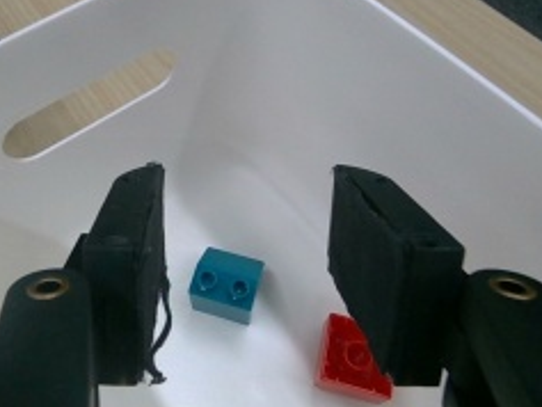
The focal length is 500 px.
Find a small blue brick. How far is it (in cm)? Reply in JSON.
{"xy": [225, 284], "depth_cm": 24.2}
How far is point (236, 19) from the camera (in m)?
0.219
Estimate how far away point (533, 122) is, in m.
0.147
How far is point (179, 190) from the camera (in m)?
0.294
